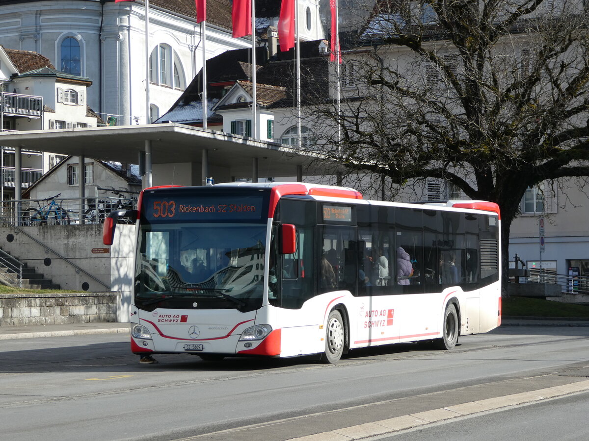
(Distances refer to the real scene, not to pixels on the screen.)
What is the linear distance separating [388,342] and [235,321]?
4.11 m

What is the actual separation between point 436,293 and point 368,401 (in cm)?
816

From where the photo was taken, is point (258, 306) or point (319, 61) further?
point (319, 61)

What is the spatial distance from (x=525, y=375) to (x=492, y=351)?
520 cm

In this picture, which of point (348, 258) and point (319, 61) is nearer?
point (348, 258)

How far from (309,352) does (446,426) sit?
6046 mm

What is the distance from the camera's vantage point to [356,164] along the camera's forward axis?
30828mm

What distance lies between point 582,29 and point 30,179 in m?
57.8

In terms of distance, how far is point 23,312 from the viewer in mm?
25812

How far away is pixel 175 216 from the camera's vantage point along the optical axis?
14.5 meters

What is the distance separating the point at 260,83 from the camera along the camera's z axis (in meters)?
71.7

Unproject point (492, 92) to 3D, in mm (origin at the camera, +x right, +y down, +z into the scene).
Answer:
(6215, -4038, 29703)

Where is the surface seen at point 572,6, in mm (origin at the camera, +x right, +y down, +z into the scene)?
(10050, -7758, 34188)

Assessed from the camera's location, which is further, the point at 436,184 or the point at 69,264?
the point at 436,184

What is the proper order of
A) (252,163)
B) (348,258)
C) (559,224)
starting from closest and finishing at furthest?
(348,258) → (252,163) → (559,224)

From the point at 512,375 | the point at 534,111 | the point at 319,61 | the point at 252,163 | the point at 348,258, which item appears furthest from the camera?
the point at 319,61

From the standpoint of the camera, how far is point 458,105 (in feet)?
105

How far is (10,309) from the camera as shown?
25.4m

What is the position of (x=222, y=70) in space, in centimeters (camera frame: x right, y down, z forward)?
(-609, -1265, 7938)

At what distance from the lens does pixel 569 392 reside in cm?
1119

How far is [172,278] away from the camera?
14.2 m

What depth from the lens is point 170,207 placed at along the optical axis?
1462 cm

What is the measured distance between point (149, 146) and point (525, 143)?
41.1 feet
